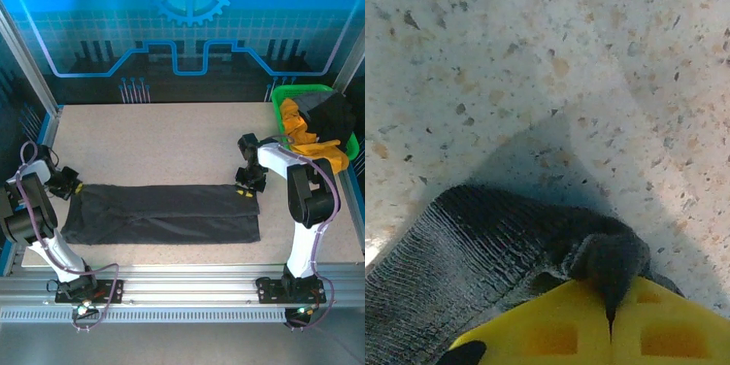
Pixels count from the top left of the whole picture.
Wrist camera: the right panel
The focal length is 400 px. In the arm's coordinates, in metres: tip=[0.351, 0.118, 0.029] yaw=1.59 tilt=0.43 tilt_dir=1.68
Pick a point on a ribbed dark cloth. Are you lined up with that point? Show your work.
Ribbed dark cloth: pixel (431, 276)
Where the gripper would land: (582, 250)
Gap right in the picture: about -0.037 m
Gap up in the picture: about 0.011 m (measured in the arm's xy plane; from this camera angle, the point appears below the landing spot)
Picture right, in the arm's axes = (cos(yaw), sin(yaw)) = (cos(1.59), sin(1.59)) = (-0.019, 1.000)
Picture up, in the arm's axes = (-sin(yaw), cos(yaw)) = (-1.000, -0.019)
Move = gap right * picture right + gap up * picture up = -0.037 * (-0.019, 1.000) + 0.011 * (-1.000, -0.019) = (-0.010, -0.037) m
New position = tip + move = (0.351, 0.118) + (-0.010, -0.037) = (0.341, 0.081) m
Length of the move = sqrt((-0.010)^2 + (-0.037)^2) = 0.038 m
Lined up (within 0.02 m)? 0.038 >= 0.02, so no
